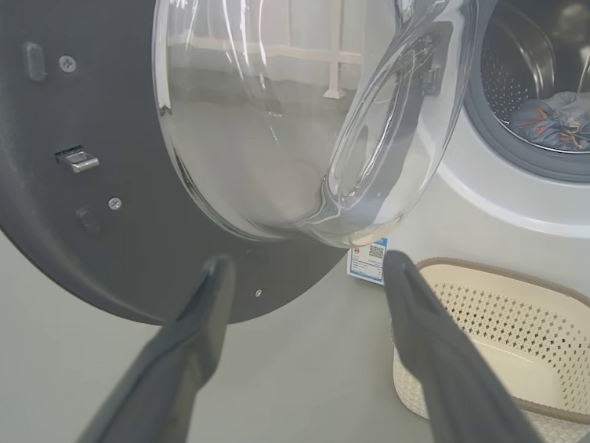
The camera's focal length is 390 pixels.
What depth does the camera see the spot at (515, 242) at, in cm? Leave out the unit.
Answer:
55.3
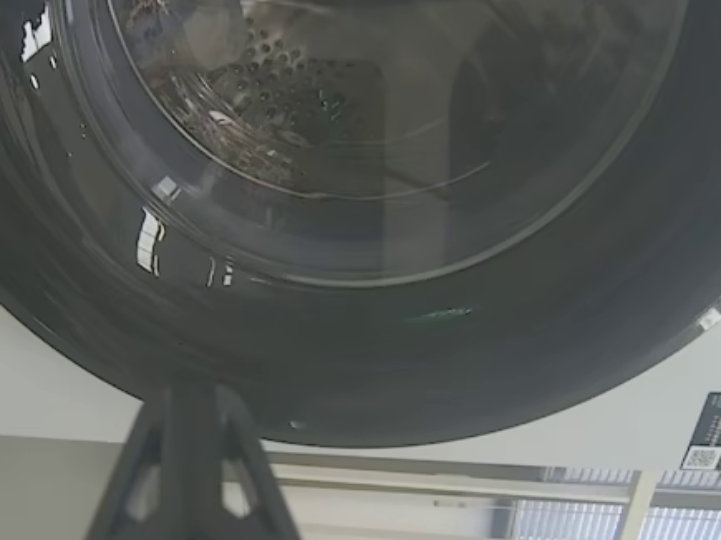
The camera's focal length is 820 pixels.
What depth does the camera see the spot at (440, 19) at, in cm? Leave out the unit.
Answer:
42.1
